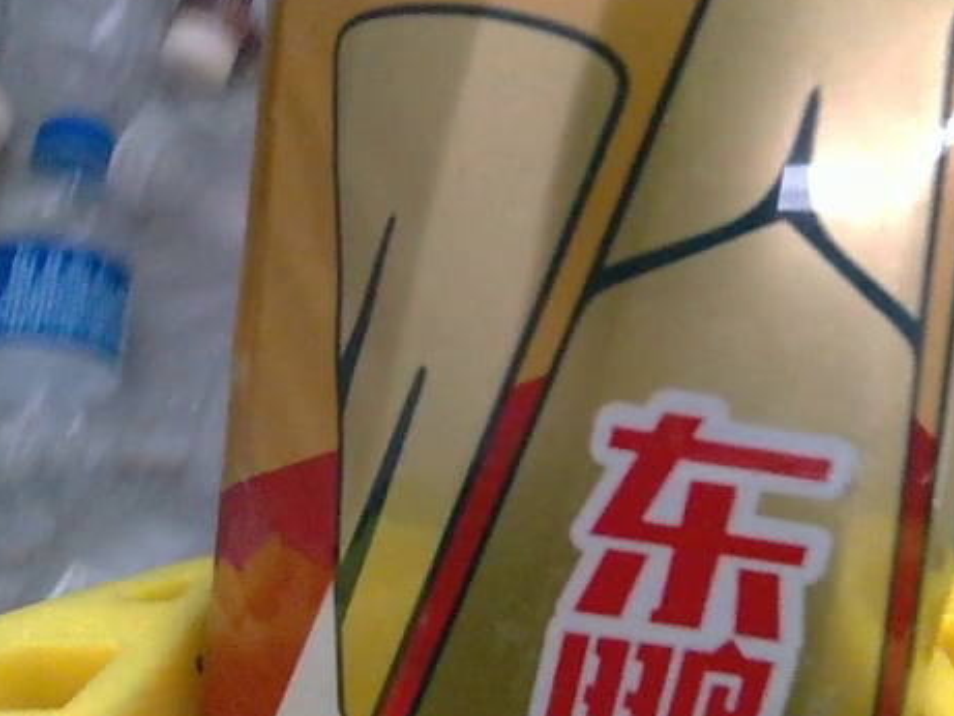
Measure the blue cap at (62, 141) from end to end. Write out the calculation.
Physical span: about 3.1 cm
Edges: (35, 138), (111, 148)
Span in pixels = sqrt((111 - 35)^2 + (148 - 138)^2) = 77 px
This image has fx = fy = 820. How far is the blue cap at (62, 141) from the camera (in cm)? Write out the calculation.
Depth = focal length * physical span / span in pixels = 820 * 3.1 / 77 = 33.0 cm
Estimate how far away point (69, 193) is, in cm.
34.3
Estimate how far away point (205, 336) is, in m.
0.349
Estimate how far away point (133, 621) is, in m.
0.071
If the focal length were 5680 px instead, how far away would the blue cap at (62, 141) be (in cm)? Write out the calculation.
Depth = focal length * physical span / span in pixels = 5680 * 3.1 / 77 = 228.7 cm
